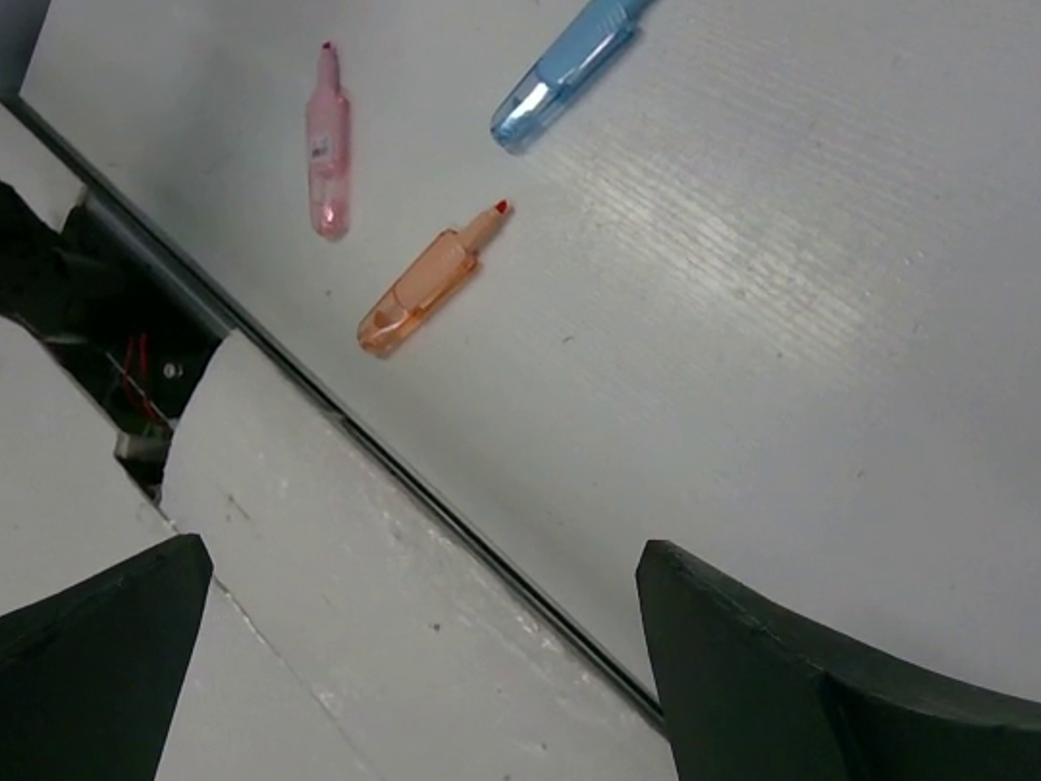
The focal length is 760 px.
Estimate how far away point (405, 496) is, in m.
0.423
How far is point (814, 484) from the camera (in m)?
0.319
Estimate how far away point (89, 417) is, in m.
0.584
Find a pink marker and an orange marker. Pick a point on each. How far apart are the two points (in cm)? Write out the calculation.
Pink marker: pixel (326, 107), depth ≈ 44.8 cm
Orange marker: pixel (446, 265), depth ≈ 40.4 cm
Gap across the image ≈ 12.8 cm
Depth gap = 44.8 − 40.4 = 4.4 cm
Distance = √(gap across the image² + depth gap²) = √(12.8² + 4.4²) = 13.5 cm
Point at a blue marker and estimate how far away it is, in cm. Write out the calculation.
Location: (596, 37)
Opposite edges: (548, 48), (588, 84)
Size in the image = √((588 − 548)² + (84 − 48)²) = 54 px
Physical size ≈ 2.7 cm
Distance from the camera = focal length × physical size ÷ size in the image = 760 × 2.7 ÷ 54 = 38.0 cm
